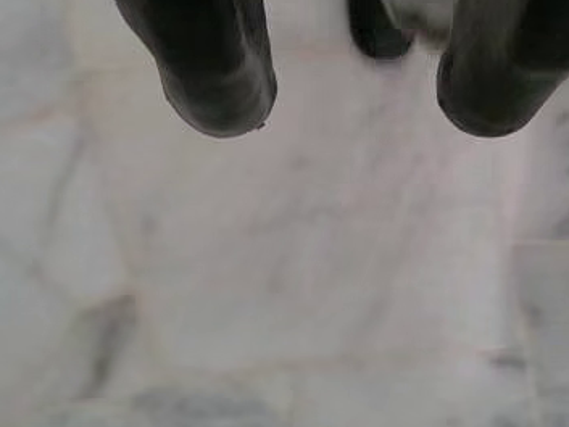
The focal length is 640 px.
- pixel column 319, row 60 depth estimate (centimetres): 59.1
- viewer distance to pixel column 83, row 187 (centimetres): 62.8
- pixel column 299, row 345 distance from viewpoint (centimetres): 64.5
- pixel column 105, row 284 camera depth (centimetres): 64.4
